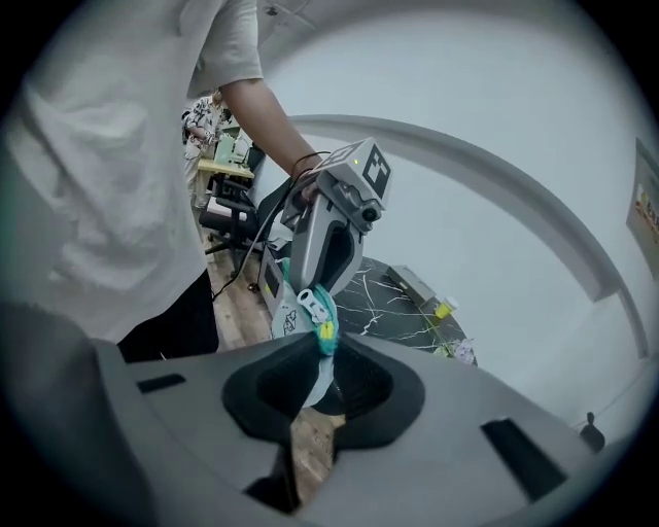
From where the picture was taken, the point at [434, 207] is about 29.5 inches away.
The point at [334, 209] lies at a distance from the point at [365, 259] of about 26.0 inches.
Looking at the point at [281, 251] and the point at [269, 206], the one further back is the point at [269, 206].
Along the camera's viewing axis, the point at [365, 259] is 31.5 inches out.
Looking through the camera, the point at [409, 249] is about 34.3 inches away.
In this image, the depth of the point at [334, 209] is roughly 6.6 inches.
